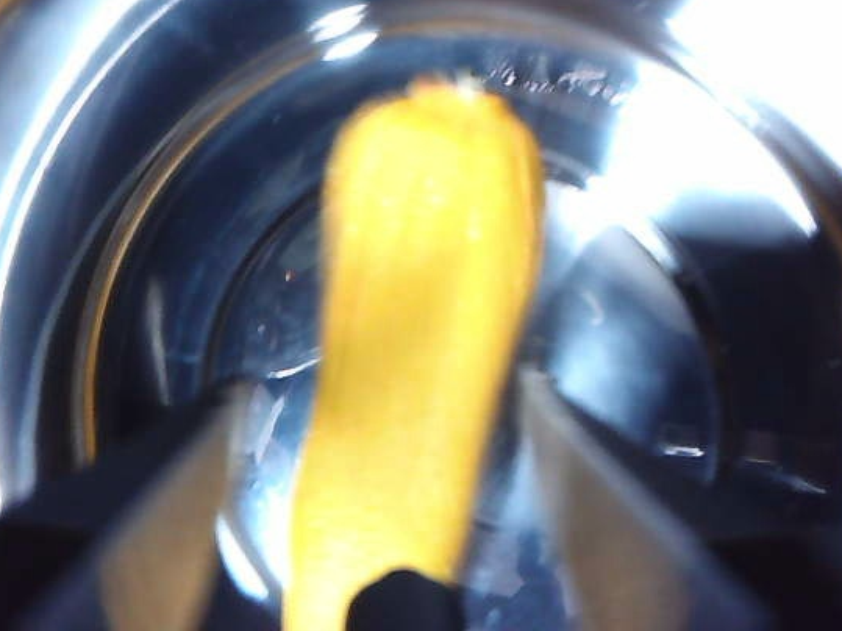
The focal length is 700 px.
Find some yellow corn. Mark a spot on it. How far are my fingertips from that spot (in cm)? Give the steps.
Where the fingertips would meet: at (400, 422), depth ≈ 12.3 cm
Yellow corn: at (422, 335), depth ≈ 12.4 cm
Forward = object depth - fingertip depth = 12.4 - 12.3 = 0.1 cm
Right of the fingertips ≈ 0.4 cm
Down from the fingertips ≈ -1.5 cm
Straight-line distance = √(forward² + right² + down²) = √(0.1² + 0.4² + (-1.5)²) = 1.6 cm
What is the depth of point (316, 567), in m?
0.126
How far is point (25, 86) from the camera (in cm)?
13.3
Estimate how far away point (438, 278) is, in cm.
12.4
